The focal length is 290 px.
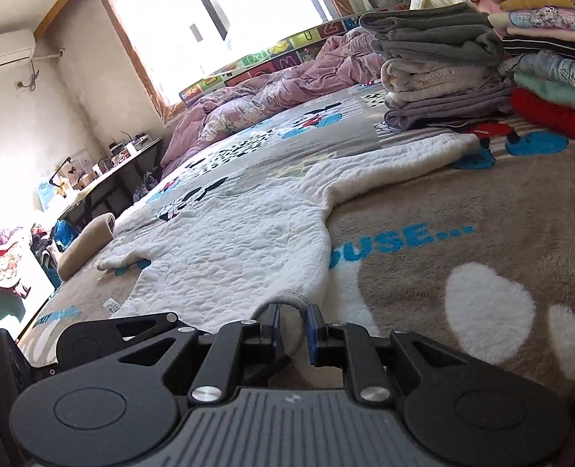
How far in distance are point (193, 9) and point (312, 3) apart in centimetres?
81.8

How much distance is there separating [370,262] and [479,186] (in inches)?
5.70

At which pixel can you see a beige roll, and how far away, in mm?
(87,241), 726 mm

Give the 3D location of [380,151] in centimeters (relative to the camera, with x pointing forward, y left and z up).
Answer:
(35.7, -12.3, 11.0)

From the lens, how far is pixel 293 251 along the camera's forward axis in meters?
0.27

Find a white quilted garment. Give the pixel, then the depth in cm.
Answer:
[233,237], 35.7 cm

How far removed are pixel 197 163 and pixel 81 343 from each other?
1102mm

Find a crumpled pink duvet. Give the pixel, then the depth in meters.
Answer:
(256,95), 1.512 meters

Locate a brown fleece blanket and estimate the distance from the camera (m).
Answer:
(487, 214), 0.209 m

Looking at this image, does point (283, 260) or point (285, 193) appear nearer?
point (283, 260)

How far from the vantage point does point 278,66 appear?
159.2cm

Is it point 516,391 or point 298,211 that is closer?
point 516,391

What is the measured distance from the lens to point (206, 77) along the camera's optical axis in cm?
166.1

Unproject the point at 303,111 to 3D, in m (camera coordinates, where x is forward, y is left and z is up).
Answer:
(1.102, -0.065, 0.501)

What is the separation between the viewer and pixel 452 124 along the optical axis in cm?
41.0

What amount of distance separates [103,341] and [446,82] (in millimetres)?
566

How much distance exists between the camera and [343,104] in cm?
89.7

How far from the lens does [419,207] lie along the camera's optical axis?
0.856 ft

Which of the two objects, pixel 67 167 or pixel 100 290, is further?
pixel 67 167

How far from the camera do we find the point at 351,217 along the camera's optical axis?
300 millimetres

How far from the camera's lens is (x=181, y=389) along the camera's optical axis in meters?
0.07

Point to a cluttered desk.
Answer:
(101,175)
